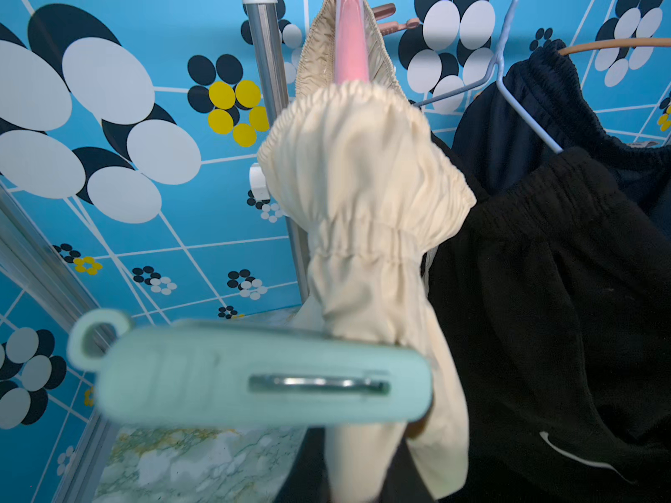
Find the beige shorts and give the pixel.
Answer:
(367,195)

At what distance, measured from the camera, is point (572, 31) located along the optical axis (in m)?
0.410

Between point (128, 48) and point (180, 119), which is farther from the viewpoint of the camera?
point (180, 119)

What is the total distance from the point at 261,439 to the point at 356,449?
48.3cm

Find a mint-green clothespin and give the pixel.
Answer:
(263, 378)

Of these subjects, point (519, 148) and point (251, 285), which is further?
point (251, 285)

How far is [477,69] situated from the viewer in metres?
0.420

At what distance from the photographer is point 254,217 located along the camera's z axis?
1.641 ft

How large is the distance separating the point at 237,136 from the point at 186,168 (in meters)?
0.090

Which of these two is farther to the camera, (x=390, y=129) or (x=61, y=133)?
(x=61, y=133)

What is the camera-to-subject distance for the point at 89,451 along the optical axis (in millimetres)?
482

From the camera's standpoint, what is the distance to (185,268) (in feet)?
1.758

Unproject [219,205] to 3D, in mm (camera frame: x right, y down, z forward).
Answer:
(-191, -74, 474)

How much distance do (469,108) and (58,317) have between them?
2.321 ft

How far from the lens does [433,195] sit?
78mm

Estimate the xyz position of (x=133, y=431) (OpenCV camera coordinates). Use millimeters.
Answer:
(-324, 271, 485)

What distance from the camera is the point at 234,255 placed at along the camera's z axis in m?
0.540

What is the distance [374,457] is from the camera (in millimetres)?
64

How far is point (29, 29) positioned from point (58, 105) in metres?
0.072
